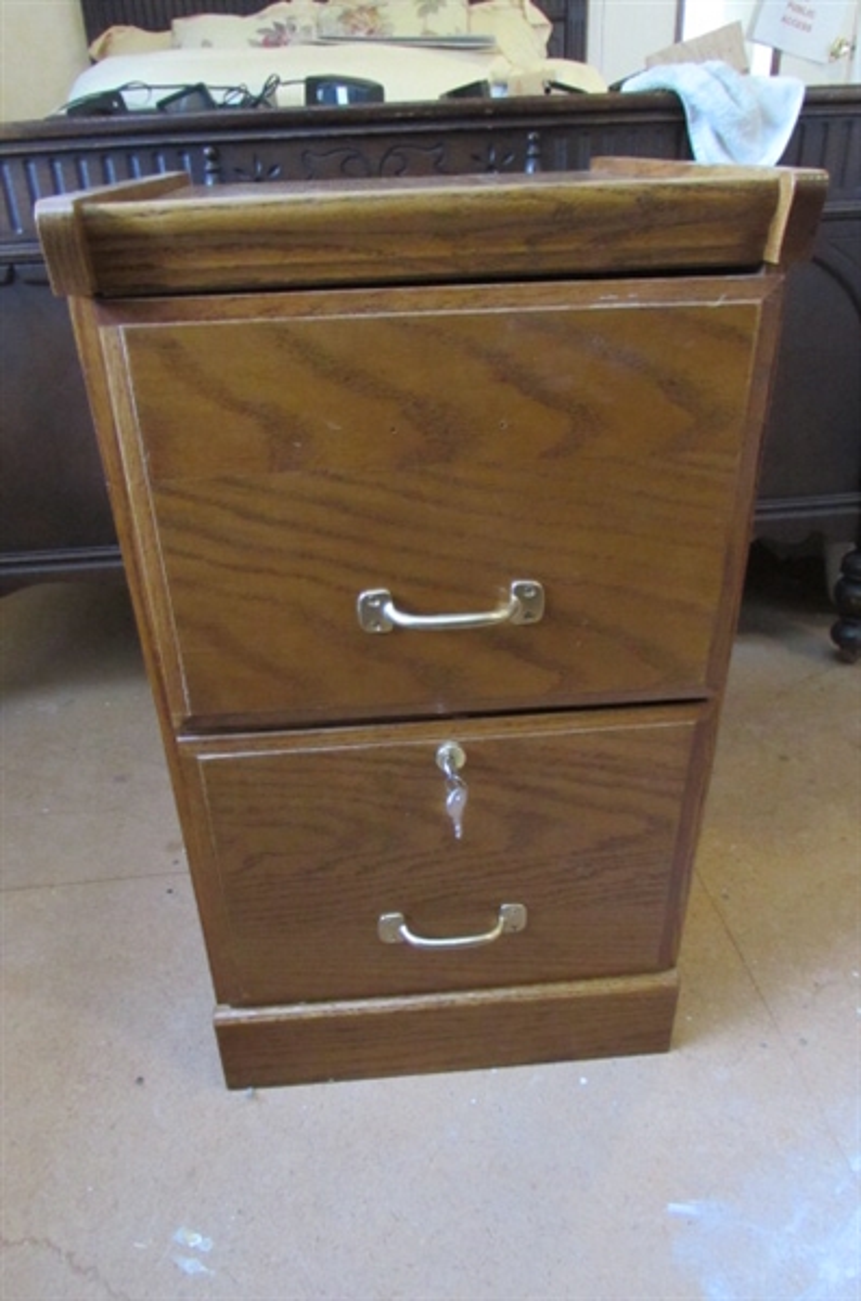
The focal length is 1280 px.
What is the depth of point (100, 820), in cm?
164.8
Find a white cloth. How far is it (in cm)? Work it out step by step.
Position in the image: (729, 109)
Opposite edges: (632, 76), (790, 133)
Size in the image = sqrt((790 - 632)^2 + (133 - 76)^2) = 168 px
True size ≈ 20.2 cm
Distance from the camera = focal length * true size / size in the image = 1280 * 20.2 / 168 = 153.9 cm
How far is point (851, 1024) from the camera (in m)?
1.336
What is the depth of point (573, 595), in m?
1.078
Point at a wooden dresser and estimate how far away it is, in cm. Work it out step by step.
Position in the image: (434, 577)
Opposite edges: (434, 181), (434, 1065)
Size in the image = 1065 - 181 = 884 px
True size ≈ 73.1 cm
Distance from the camera = focal length * true size / size in the image = 1280 * 73.1 / 884 = 105.8 cm
